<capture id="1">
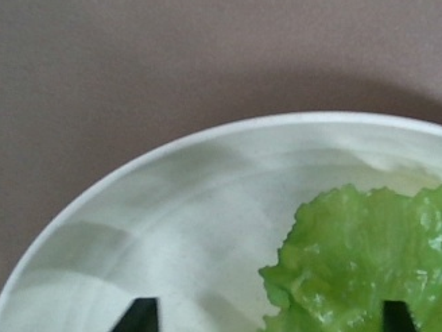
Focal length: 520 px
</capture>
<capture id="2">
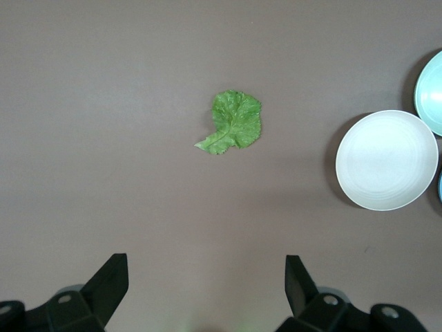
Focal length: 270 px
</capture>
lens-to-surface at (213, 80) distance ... 59 cm.
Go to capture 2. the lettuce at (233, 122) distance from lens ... 60 cm.
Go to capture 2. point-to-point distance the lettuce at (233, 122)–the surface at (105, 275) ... 50 cm.
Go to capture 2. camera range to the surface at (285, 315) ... 68 cm.
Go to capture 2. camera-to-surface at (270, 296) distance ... 68 cm.
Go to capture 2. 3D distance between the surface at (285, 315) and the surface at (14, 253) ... 70 cm.
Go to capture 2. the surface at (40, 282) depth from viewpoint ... 68 cm.
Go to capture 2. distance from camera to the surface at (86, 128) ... 61 cm.
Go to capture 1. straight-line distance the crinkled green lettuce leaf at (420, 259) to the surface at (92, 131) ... 11 cm.
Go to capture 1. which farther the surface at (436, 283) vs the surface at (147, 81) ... The surface at (147, 81).
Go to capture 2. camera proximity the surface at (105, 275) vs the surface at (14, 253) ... The surface at (105, 275).
